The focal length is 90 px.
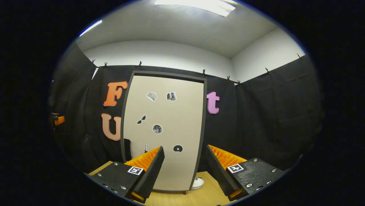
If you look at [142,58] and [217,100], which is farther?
[142,58]

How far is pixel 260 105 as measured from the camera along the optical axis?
797 millimetres

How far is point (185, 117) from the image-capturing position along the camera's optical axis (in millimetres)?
473

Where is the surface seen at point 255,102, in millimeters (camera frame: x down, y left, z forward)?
(-36, -909, 876)

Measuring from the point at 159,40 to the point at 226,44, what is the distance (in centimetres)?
175.1

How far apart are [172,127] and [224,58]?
2.75m

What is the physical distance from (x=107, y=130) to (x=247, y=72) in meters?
2.65

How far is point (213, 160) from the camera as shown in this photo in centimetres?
10.6

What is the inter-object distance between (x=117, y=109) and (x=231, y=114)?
4.971ft

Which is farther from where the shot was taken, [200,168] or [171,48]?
[171,48]

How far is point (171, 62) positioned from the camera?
5.540ft

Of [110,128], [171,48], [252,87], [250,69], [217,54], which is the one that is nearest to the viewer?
[110,128]

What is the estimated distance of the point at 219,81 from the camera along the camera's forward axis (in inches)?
50.21

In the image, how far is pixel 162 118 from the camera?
0.45 metres

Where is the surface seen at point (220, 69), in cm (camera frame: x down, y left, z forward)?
(-101.6, -93.0, 200.0)

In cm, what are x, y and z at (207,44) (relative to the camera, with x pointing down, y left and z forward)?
(-174.2, -61.3, 180.7)

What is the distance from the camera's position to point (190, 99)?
0.50 metres

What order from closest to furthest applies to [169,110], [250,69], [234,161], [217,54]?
[234,161] < [169,110] < [250,69] < [217,54]

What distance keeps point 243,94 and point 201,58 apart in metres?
1.43

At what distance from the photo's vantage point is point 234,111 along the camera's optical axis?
3.974ft

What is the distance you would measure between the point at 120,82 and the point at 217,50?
2.42 metres

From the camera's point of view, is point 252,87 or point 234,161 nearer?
point 234,161

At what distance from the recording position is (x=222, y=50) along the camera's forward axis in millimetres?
1883
